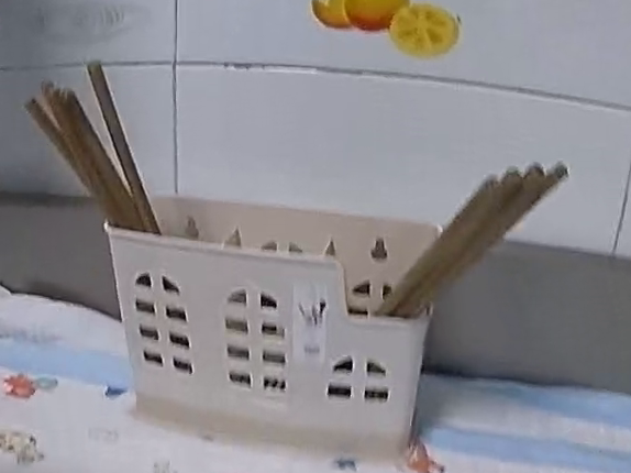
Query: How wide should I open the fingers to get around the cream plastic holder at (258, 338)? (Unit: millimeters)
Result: Maybe 189 millimeters.
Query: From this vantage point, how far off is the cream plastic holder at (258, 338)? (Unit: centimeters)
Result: About 39.3 centimeters.
